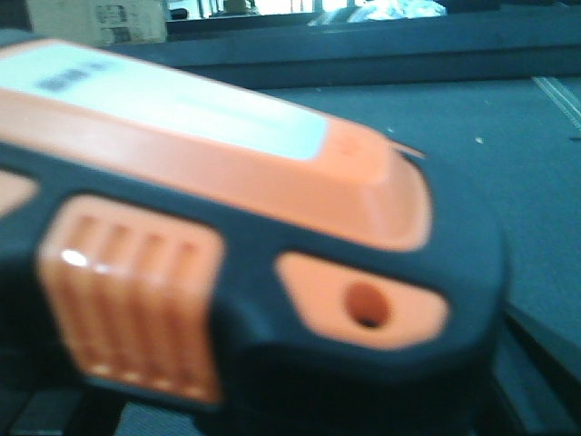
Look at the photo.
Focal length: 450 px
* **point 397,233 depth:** 6.3 centimetres
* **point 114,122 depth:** 6.6 centimetres
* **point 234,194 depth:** 6.1 centimetres
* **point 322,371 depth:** 5.2 centimetres
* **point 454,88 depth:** 62.6 centimetres
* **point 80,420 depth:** 8.0 centimetres
